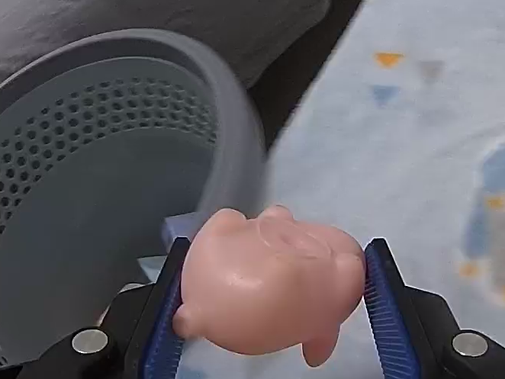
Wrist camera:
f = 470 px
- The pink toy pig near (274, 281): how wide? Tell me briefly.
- Around 0.040 metres across.
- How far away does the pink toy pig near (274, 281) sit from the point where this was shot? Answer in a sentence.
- That's 0.094 metres.
